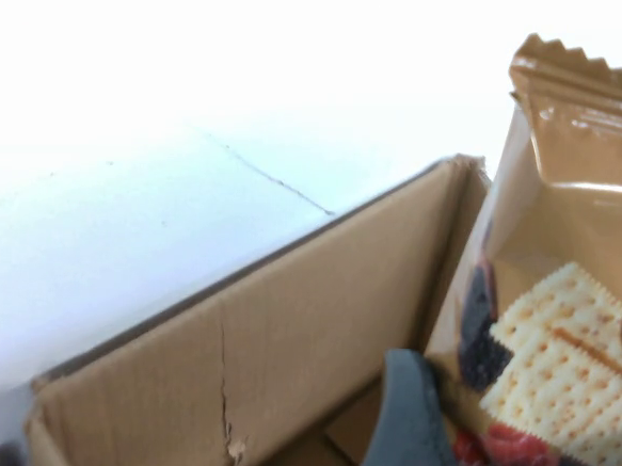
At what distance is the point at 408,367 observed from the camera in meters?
0.101

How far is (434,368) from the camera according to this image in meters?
0.104

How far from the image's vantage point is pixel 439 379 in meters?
0.102

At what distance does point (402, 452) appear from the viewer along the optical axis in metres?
0.076

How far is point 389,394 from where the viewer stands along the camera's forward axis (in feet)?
0.301

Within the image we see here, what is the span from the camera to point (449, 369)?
10.0cm

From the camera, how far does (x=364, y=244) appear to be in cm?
33.2

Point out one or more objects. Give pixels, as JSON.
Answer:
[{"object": "box wall", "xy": [297, 356]}, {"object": "packet", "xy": [575, 284]}]

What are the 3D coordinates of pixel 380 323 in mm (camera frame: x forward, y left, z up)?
(394, -43, -56)

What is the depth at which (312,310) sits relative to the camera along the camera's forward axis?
0.331 m
